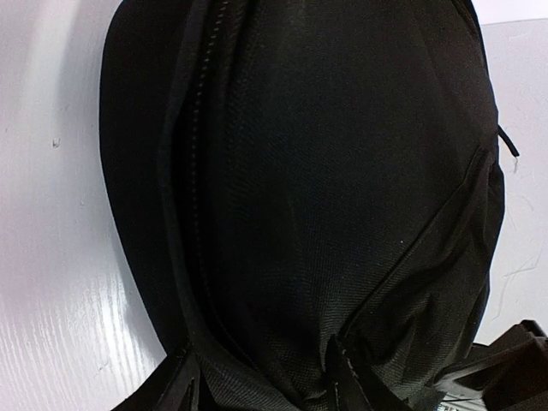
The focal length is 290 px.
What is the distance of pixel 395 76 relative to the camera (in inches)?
7.17

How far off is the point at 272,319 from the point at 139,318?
7.4 centimetres

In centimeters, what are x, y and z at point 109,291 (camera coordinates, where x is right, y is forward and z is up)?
(-8.1, 13.0, -4.7)

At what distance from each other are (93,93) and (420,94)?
225 mm

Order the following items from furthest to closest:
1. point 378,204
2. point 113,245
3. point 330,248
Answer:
point 378,204 → point 330,248 → point 113,245

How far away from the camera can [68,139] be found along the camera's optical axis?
0.371ft

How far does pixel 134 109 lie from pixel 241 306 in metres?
0.094

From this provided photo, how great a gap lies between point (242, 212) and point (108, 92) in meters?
0.080

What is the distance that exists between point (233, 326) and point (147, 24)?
0.135 m

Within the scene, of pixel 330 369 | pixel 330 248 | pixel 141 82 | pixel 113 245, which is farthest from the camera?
pixel 330 248

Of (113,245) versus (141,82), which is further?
(113,245)

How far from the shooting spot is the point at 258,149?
12.4 cm

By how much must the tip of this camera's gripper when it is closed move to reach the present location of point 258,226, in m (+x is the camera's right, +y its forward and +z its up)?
(-0.004, 0.032, 0.040)

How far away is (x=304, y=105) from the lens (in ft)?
0.459

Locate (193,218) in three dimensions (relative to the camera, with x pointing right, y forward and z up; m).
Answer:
(-0.028, 0.109, -0.007)

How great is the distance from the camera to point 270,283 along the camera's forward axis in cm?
12.8

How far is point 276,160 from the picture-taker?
5.17 inches

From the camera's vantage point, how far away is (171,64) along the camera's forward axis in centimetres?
10.3

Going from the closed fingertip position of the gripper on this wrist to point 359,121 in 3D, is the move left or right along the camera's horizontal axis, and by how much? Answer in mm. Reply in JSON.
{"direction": "right", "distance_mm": 55}

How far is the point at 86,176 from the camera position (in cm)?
12.0

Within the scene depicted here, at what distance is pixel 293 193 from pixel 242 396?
96 millimetres

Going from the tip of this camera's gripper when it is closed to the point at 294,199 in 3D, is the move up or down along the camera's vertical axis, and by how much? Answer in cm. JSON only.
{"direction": "up", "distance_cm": 5.2}

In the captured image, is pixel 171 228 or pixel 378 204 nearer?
pixel 171 228

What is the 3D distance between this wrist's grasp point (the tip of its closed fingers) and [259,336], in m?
0.029

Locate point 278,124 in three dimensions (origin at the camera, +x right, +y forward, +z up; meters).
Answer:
(0.005, 0.130, 0.035)

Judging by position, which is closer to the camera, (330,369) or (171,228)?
(330,369)

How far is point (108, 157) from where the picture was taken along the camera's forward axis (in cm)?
11.0
